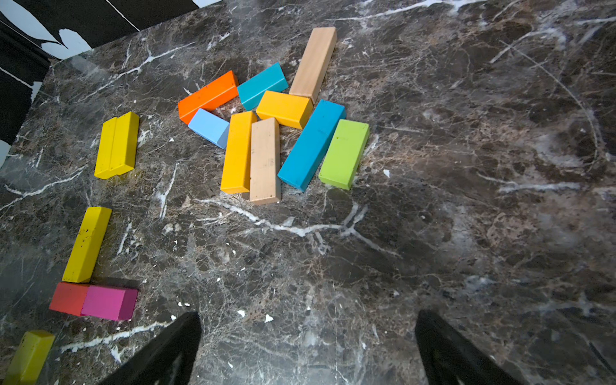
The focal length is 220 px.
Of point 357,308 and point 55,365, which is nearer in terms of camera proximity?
point 357,308

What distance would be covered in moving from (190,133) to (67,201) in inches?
9.31

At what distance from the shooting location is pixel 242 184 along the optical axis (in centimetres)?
22.9

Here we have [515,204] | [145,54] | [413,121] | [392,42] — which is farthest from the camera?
[145,54]

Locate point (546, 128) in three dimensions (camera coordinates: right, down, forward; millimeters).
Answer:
(194, -52, 173)

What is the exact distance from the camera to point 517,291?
15.0 cm

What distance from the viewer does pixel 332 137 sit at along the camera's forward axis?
219 mm

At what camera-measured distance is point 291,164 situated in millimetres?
218

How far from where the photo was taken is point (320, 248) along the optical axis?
0.20 metres

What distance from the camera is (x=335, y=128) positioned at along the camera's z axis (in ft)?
0.72

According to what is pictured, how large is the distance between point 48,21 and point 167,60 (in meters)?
0.36

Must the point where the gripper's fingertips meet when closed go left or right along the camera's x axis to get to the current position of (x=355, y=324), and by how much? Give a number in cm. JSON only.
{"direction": "right", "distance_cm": 4.0}

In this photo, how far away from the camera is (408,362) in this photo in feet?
0.51

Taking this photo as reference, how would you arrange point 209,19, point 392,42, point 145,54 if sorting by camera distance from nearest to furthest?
point 392,42 < point 209,19 < point 145,54

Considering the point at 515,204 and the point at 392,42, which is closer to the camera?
the point at 515,204

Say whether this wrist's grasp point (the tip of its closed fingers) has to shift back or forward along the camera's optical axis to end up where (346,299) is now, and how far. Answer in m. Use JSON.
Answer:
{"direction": "forward", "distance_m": 0.086}

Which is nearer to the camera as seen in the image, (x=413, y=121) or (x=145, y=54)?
(x=413, y=121)

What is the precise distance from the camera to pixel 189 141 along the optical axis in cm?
29.4

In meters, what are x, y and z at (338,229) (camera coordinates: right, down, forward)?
(0.031, 0.028, 0.199)

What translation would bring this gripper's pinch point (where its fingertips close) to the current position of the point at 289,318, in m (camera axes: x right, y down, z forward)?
(-0.014, 0.048, 0.095)

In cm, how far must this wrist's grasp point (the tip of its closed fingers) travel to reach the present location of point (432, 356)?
5.0

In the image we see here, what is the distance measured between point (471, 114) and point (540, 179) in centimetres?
7.0

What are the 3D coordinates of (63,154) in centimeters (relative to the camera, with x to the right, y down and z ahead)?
(-42.9, -7.2, 38.4)

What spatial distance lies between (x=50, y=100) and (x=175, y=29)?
331 mm

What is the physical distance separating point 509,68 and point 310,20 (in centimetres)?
23.2

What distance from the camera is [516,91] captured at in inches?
7.39

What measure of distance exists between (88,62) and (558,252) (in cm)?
77.4
